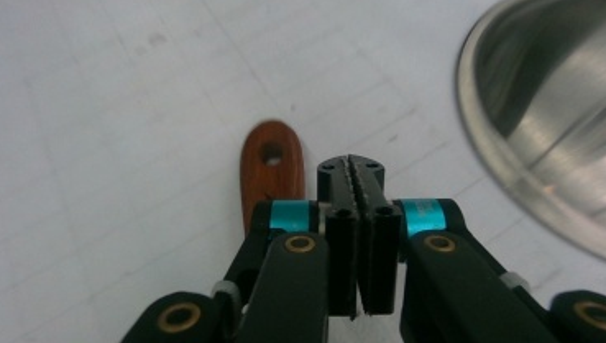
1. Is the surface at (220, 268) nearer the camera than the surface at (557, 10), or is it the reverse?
The surface at (220, 268)
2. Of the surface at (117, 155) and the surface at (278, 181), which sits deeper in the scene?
The surface at (117, 155)
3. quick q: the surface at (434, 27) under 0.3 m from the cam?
Yes
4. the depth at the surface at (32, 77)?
~0.177 m
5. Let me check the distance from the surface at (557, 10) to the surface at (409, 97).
~0.087 m
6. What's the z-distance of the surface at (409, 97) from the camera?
~0.154 m
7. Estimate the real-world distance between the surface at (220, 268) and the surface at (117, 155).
~0.069 m
